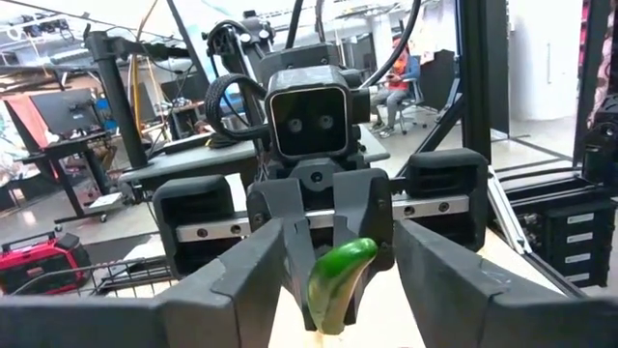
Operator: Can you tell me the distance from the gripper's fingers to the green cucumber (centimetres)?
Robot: 2.1cm.
